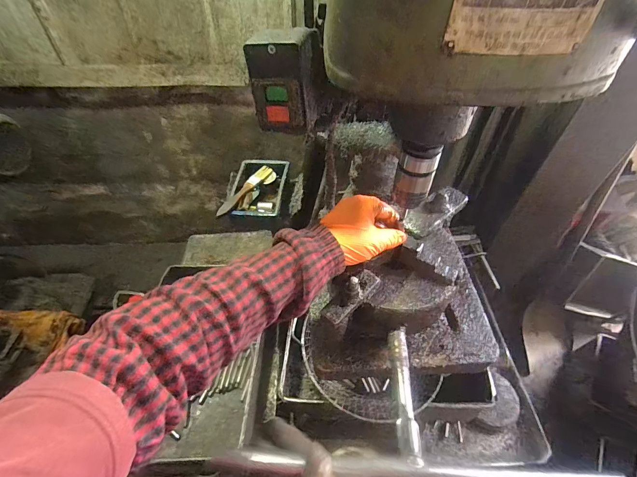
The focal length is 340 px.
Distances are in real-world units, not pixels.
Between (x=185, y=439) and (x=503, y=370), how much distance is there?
850 millimetres

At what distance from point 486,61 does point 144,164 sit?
1.537 meters

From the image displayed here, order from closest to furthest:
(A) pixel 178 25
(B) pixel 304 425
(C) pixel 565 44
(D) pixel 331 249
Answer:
(C) pixel 565 44 < (D) pixel 331 249 < (B) pixel 304 425 < (A) pixel 178 25

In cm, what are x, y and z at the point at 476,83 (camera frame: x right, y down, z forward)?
(10.3, -10.2, 22.3)

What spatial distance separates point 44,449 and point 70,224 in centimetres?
184.0

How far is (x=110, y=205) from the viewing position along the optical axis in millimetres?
1645

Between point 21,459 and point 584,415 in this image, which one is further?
point 584,415

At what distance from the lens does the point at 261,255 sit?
1.211ft

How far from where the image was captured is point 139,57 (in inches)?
43.24

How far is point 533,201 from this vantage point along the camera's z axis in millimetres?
1064

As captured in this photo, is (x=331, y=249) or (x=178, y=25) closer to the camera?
(x=331, y=249)

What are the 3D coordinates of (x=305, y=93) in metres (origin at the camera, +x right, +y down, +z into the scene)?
(-0.013, -0.145, 0.341)

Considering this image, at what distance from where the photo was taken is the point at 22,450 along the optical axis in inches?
7.28

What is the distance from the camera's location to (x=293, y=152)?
144.3cm

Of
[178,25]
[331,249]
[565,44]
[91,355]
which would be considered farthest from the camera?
[178,25]

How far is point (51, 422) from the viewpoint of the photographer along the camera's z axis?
0.661 feet

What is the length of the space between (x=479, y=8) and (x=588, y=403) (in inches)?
61.33

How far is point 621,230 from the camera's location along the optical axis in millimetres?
1669

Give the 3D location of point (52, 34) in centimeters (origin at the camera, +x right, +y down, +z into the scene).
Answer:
(-81.2, -62.3, 103.9)

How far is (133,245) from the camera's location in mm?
1878

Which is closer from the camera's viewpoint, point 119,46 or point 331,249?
point 331,249

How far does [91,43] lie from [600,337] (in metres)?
2.151

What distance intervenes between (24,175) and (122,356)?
62.13 inches
